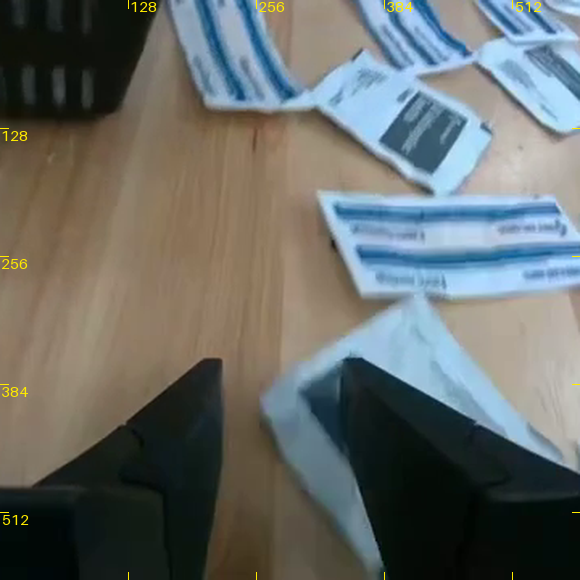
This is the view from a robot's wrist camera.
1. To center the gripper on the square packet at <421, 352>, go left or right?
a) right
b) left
a)
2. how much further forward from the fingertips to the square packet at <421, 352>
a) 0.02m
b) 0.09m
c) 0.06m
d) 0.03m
a)
